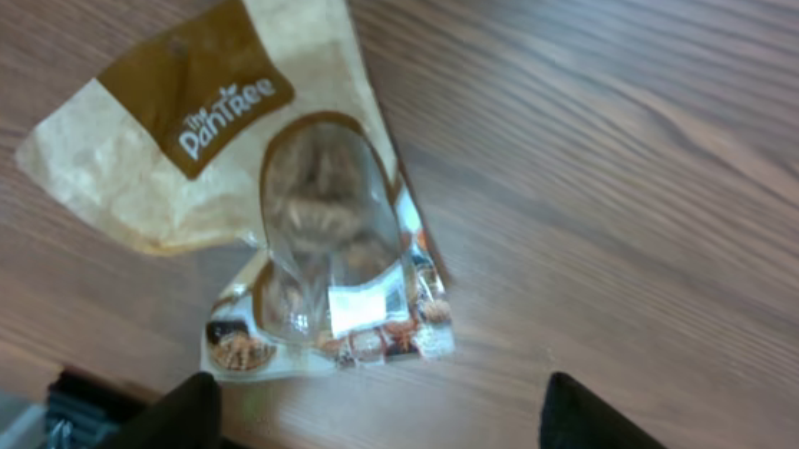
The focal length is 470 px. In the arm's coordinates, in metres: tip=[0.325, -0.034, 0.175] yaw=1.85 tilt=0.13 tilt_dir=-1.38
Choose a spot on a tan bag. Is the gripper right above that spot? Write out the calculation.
Tan bag: at (217, 147)
Going straight down, the gripper lands at: (418, 155)
Gap right in the picture ≈ -0.094 m
Gap up in the picture ≈ 0.014 m
Picture right, in the arm's axes = (cos(yaw), sin(yaw)) = (cos(1.85), sin(1.85)) = (-0.276, 0.961)
Picture up, in the arm's axes = (-sin(yaw), cos(yaw)) = (-0.961, -0.276)
Move = gap right × picture right + gap up × picture up = -0.094 × (-0.276, 0.961) + 0.014 × (-0.961, -0.276) = (0.012, -0.094) m
Goal = tip + move = (0.325, -0.034) + (0.012, -0.094) = (0.337, -0.128) m
Length of the move = √(0.012² + (-0.094)²) = 0.095 m
Lined up (within 0.02 m)? 0.095 ≥ 0.02, so no
